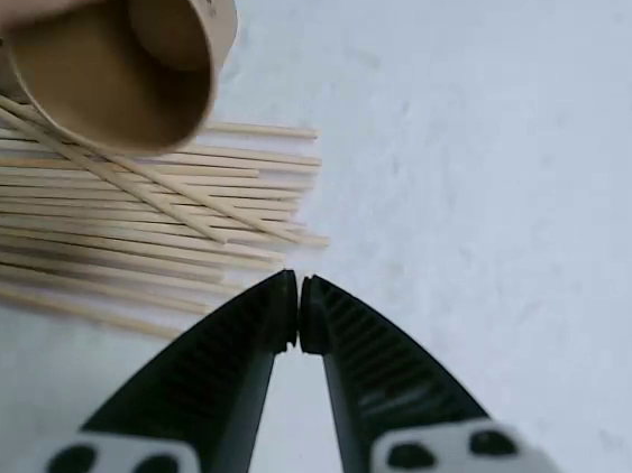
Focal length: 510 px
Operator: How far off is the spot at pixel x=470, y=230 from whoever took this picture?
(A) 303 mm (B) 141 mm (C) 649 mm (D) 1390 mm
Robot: (A) 303 mm
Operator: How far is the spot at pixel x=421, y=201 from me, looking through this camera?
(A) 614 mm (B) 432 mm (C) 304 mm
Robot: (C) 304 mm
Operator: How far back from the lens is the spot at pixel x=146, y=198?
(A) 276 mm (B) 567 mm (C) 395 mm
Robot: (A) 276 mm
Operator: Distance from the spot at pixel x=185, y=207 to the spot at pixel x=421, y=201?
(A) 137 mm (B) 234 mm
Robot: (A) 137 mm
